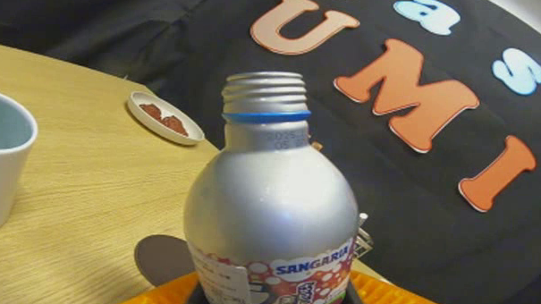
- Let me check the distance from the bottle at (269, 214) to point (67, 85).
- 51.9 centimetres
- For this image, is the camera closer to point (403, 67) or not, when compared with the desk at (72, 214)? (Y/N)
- N
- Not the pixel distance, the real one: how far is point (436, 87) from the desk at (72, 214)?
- 98.8 centimetres
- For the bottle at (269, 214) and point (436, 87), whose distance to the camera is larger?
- point (436, 87)
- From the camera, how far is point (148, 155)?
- 45.2 centimetres
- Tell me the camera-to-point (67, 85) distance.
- 42.1 centimetres
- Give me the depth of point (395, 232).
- 85.0 centimetres
